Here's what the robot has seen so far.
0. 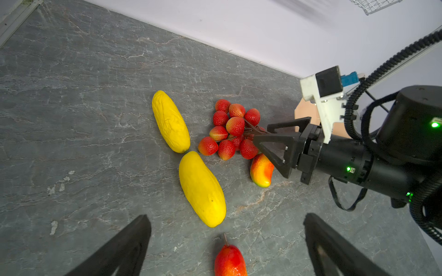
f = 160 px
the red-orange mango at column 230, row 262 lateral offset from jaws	right: 1.1 centimeters
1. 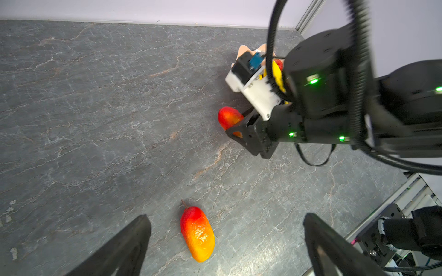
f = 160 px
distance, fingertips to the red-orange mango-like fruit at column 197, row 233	19.0 centimeters
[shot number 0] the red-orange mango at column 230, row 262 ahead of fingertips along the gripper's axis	6.5 centimeters
